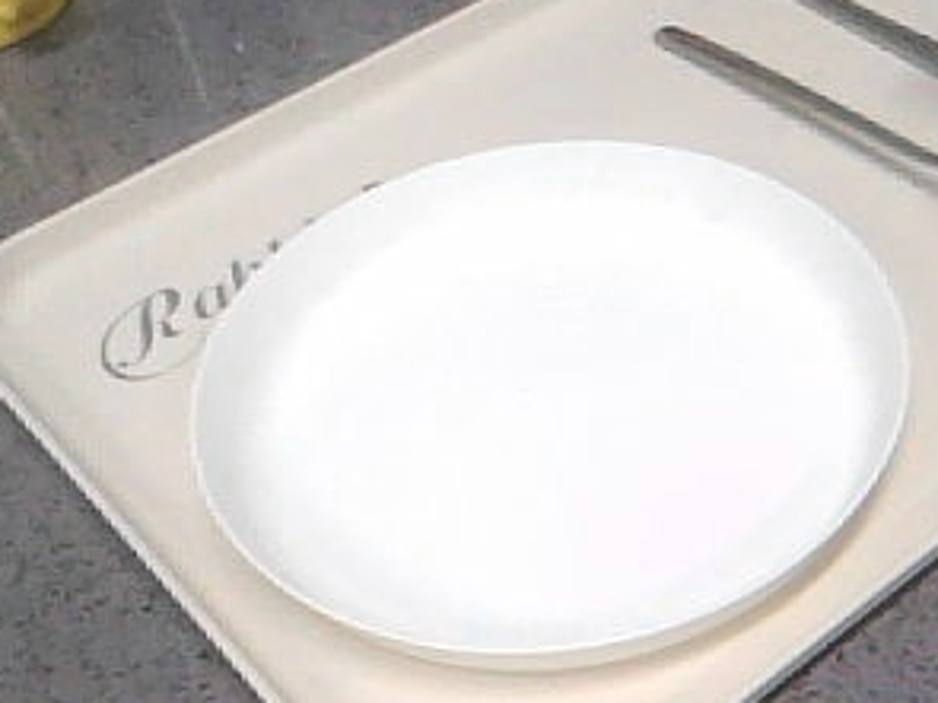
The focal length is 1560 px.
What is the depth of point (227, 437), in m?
0.398
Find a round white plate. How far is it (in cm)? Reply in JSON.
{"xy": [551, 399], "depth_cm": 41.4}
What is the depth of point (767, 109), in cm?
49.7
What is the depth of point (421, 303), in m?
0.441
